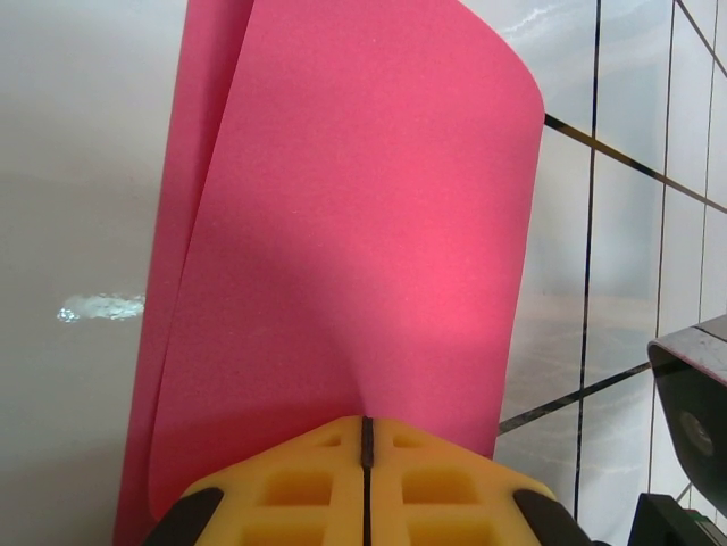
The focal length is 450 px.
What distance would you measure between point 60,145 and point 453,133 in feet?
0.28

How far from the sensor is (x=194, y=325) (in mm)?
71

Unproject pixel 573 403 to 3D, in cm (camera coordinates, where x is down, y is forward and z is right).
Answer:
(5.0, 17.5, 8.3)

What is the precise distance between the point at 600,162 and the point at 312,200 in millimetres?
148

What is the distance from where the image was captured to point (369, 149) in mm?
94

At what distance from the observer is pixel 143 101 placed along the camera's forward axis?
0.07 metres

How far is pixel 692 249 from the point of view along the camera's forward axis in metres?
0.29

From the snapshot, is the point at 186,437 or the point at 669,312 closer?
the point at 186,437

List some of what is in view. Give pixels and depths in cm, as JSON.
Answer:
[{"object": "folded magenta-pink paper sheet", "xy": [365, 228], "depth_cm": 9.4}]

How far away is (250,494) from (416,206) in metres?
0.07

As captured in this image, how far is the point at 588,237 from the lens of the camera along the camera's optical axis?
7.00 inches

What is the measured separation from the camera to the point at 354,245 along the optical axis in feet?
0.30

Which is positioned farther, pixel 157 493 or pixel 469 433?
pixel 469 433

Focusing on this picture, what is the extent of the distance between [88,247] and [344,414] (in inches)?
2.24

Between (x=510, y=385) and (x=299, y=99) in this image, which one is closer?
(x=299, y=99)

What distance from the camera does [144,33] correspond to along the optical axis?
66mm

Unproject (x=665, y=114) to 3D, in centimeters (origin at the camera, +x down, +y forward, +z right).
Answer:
(-8.6, 23.9, 16.3)

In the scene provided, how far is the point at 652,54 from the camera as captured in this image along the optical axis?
0.727 ft
